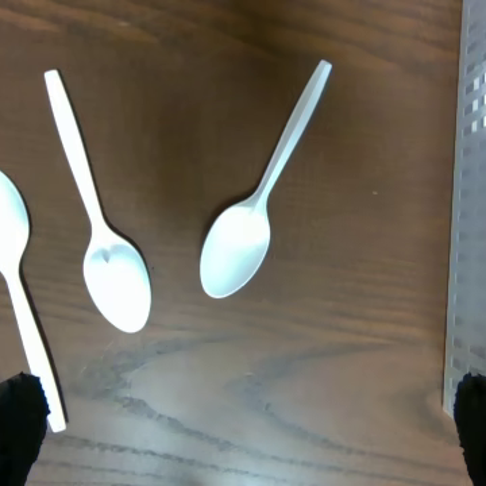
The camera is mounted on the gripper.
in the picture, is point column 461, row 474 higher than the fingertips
No.

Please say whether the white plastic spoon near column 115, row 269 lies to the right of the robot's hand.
No.

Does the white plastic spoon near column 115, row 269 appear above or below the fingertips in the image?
Above.

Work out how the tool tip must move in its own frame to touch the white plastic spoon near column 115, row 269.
Left by 3.2 inches, down by 2.5 inches, forward by 6.6 inches.

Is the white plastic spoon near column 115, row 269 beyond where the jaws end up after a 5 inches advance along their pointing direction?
Yes.

